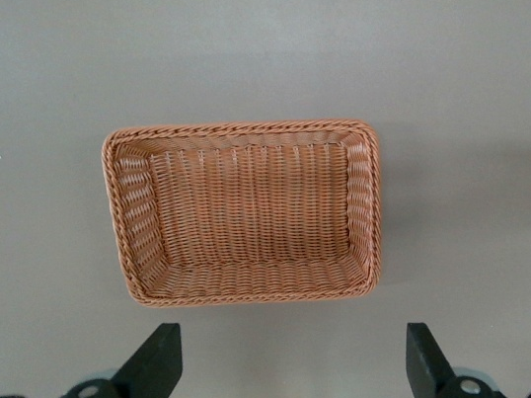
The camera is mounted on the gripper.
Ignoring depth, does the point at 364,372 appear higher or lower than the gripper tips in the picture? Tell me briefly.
In the picture, the point at 364,372 appears lower than the gripper tips.
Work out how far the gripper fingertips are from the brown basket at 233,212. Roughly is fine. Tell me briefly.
Around 404 mm to the brown basket at 233,212.
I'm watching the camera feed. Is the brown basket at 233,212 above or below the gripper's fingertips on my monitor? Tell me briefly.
The brown basket at 233,212 appears above the gripper's fingertips in the shot.
